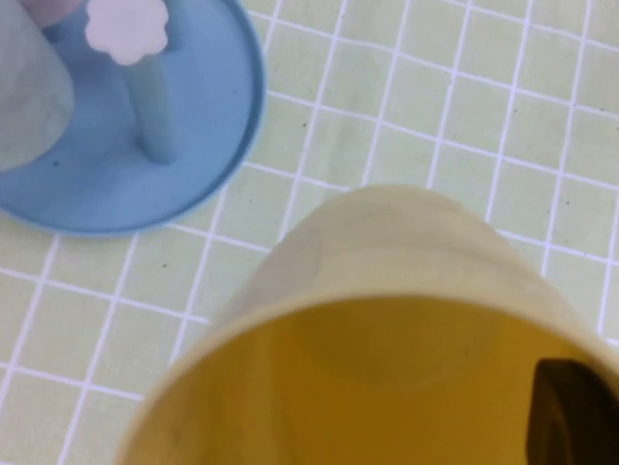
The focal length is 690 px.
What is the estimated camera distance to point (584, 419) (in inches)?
3.58

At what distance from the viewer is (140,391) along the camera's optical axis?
0.381 meters

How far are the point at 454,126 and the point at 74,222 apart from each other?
0.240m

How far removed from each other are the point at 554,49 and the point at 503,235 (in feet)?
0.461

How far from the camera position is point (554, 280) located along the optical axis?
424mm

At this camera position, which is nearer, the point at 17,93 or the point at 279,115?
the point at 17,93

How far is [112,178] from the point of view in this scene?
16.18 inches

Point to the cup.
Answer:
(397,332)

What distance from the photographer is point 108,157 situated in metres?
0.415

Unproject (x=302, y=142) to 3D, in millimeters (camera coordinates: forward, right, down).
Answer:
(431, -5, -56)

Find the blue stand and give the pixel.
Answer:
(198,127)

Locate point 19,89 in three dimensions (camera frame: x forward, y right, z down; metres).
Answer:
(0.308, -0.126, -0.063)

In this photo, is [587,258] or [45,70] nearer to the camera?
[45,70]

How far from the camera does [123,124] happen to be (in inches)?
16.58

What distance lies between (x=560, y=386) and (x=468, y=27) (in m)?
0.403

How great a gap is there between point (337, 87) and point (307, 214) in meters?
0.088

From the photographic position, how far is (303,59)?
44.6 centimetres

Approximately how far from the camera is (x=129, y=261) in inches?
15.75
